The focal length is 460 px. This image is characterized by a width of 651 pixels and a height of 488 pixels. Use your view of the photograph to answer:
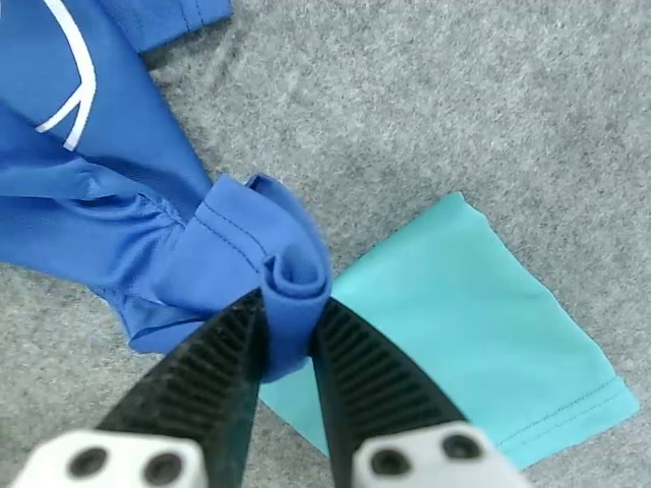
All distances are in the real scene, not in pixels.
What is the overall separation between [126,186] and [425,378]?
5.75 inches

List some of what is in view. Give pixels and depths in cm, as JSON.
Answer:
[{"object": "folded teal shirt", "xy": [458, 306], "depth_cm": 24.0}]

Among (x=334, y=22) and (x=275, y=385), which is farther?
(x=275, y=385)

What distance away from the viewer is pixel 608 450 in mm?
327

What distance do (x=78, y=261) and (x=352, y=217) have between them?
0.410ft

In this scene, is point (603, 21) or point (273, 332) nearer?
point (273, 332)

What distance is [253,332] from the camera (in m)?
0.113

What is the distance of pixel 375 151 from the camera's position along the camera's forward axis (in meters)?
0.223

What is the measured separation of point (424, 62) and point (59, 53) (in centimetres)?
15.4

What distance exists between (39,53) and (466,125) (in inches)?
7.40

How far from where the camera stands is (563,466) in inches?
12.81

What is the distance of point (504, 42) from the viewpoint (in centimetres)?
21.7

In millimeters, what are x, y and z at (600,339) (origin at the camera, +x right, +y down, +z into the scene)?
(171, 61, 283)

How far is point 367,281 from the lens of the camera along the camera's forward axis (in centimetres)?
22.9

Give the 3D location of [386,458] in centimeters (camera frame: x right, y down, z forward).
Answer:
(1.0, 3.5, 7.4)

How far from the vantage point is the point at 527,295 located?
24.3 centimetres

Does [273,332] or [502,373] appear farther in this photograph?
[502,373]

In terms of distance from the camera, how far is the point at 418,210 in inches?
9.29
